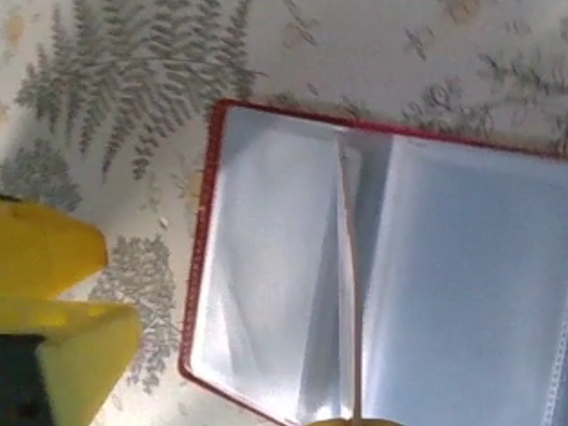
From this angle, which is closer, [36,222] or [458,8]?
[458,8]

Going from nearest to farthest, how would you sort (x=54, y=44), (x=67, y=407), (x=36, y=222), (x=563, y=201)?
1. (x=563, y=201)
2. (x=67, y=407)
3. (x=36, y=222)
4. (x=54, y=44)

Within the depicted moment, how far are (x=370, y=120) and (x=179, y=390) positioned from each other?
0.131 m

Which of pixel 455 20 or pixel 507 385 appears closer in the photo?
pixel 507 385

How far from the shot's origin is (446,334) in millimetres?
190

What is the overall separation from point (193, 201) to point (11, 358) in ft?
0.342

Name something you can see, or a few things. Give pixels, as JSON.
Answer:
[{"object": "card", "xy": [350, 300]}]

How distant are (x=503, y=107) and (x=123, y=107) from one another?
169 millimetres

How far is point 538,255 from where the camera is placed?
0.174m

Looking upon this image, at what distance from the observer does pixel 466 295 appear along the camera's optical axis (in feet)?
0.611

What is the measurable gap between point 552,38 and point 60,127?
228 millimetres

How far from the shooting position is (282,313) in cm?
23.0

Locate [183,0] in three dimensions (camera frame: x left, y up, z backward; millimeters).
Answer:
(39, 83, -277)

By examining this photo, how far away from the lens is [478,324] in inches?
7.24

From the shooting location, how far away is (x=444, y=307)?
0.191 meters

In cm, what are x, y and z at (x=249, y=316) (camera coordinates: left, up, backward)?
(1.1, -3.5, -23.9)

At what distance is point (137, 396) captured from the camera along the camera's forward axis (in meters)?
0.293

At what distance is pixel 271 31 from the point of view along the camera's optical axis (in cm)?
24.7
